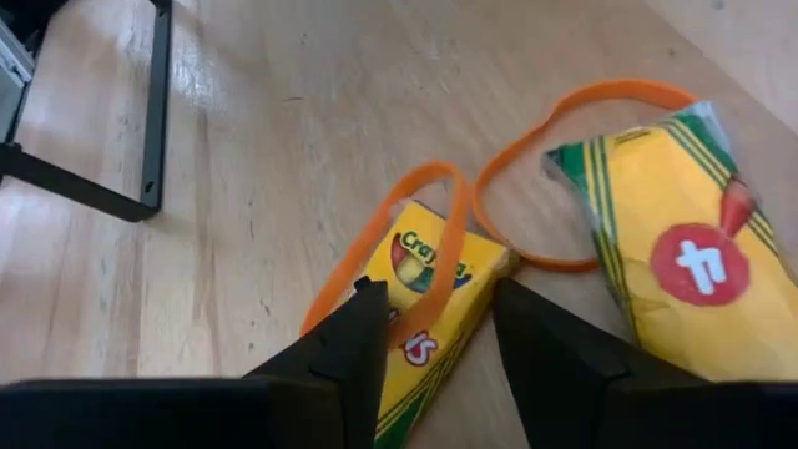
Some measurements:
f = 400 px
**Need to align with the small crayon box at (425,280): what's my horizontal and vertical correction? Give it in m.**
0.004 left and 0.002 up

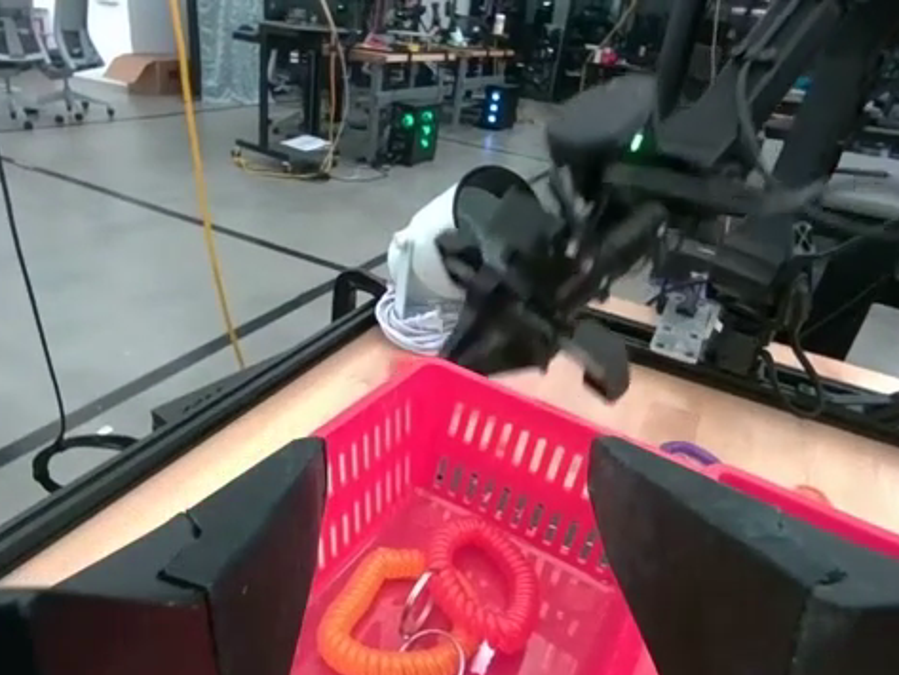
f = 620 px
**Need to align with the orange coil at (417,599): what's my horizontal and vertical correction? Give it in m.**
0.006 left and 0.087 down

